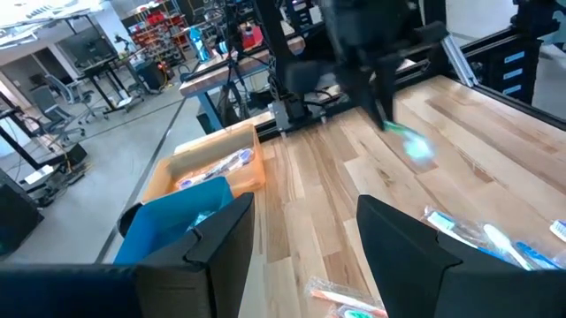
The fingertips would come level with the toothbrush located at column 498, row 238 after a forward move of 17.6 cm.
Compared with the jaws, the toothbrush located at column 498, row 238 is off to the right.
